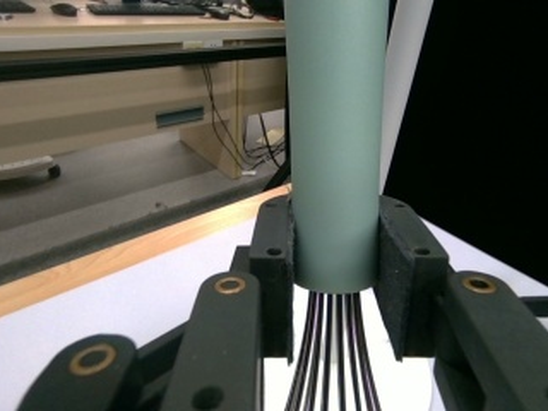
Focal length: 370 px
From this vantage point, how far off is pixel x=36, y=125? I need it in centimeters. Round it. approximately 134 cm
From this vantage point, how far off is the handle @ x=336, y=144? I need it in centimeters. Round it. approximately 9 cm
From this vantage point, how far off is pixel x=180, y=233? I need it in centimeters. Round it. approximately 58 cm
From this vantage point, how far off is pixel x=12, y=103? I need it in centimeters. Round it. approximately 127 cm
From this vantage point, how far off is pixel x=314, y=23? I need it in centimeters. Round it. approximately 8 cm
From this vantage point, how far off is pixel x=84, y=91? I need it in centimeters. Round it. approximately 138 cm
